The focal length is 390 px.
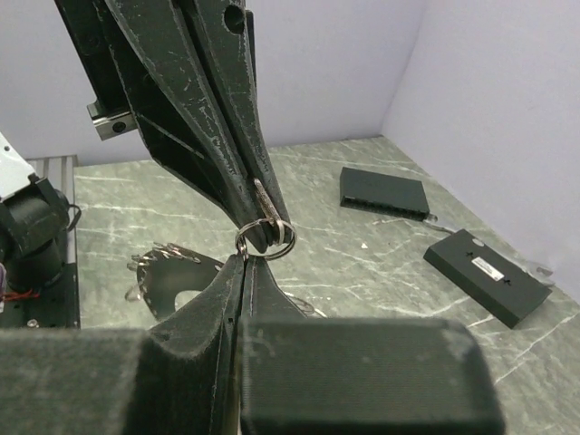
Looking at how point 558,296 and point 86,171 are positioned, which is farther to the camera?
point 86,171

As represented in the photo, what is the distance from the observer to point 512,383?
0.506 metres

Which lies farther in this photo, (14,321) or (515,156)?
(515,156)

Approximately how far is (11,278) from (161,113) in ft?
1.404

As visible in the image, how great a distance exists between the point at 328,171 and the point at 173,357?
0.789 metres

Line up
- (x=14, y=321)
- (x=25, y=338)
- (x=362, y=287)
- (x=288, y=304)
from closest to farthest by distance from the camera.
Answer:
(x=25, y=338), (x=288, y=304), (x=14, y=321), (x=362, y=287)

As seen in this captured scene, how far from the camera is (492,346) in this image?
545mm

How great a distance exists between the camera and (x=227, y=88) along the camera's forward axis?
0.134m

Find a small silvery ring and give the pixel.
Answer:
(291,240)

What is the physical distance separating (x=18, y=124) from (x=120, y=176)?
0.187 m

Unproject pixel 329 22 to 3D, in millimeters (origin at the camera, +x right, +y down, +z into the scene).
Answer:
(75, -376, 758)

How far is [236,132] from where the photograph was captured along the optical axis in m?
0.138

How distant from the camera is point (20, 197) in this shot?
1.316ft

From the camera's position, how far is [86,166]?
29.02 inches

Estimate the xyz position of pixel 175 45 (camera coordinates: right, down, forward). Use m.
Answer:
(-0.038, -0.057, 0.127)

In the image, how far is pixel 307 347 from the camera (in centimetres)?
3.3

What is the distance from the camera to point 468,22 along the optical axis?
74.9 cm

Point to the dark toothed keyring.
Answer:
(155,285)

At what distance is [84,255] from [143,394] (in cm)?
58.6
